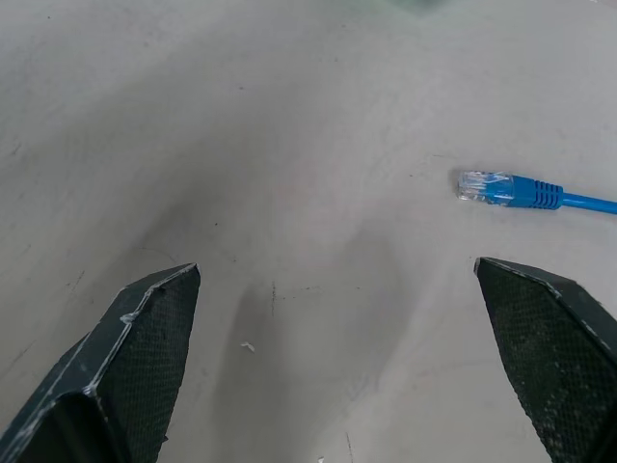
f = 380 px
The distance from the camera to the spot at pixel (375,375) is 119 mm.
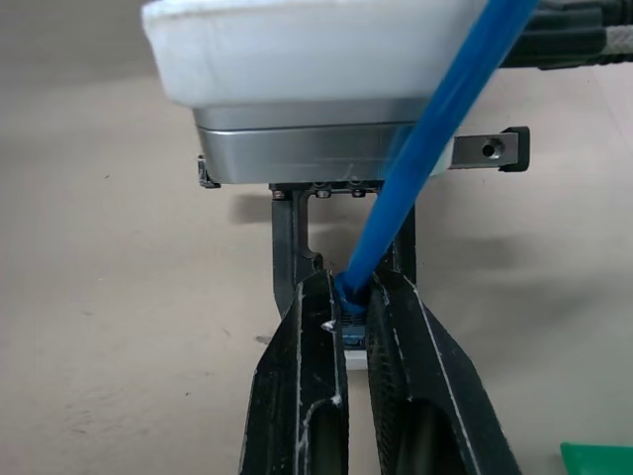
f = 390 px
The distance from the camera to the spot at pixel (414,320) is 71 mm.
